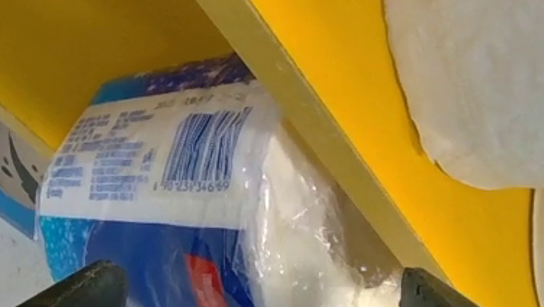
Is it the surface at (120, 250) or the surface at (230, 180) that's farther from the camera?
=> The more distant is the surface at (120, 250).
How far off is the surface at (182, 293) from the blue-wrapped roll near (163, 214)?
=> Around 0.022 m.
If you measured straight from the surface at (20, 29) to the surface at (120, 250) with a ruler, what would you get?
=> ~0.093 m
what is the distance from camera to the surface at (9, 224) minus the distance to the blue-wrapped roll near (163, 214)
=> 0.190 m behind.
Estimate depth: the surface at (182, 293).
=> Estimated at 0.164 m.
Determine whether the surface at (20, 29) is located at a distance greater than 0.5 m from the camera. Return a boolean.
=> false
